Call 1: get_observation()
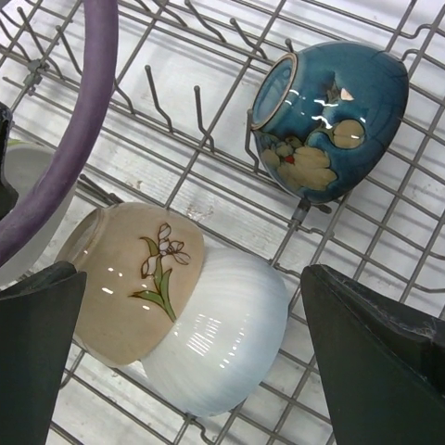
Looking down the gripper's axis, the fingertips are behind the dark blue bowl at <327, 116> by 13 centimetres.
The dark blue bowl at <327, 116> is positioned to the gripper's right.
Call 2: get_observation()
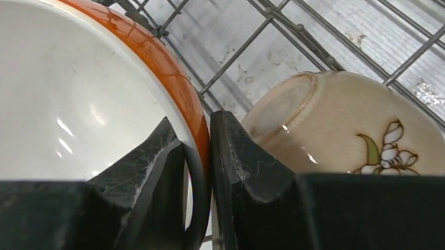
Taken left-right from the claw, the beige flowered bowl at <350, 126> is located 7 centimetres right.
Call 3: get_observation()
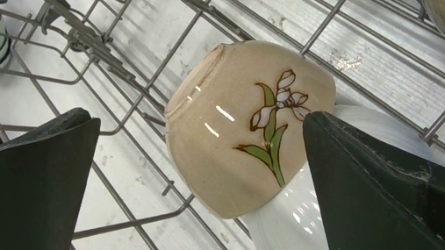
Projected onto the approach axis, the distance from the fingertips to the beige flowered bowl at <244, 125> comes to 2 centimetres.
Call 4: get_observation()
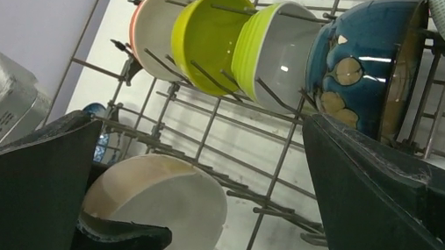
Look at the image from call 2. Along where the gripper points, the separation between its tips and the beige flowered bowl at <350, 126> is 1 centimetre.
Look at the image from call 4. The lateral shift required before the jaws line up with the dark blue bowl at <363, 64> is 11 centimetres right.
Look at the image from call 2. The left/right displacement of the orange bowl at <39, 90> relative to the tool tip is 7 centimetres left.
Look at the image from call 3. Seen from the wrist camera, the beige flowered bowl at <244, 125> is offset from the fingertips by 2 centimetres right.
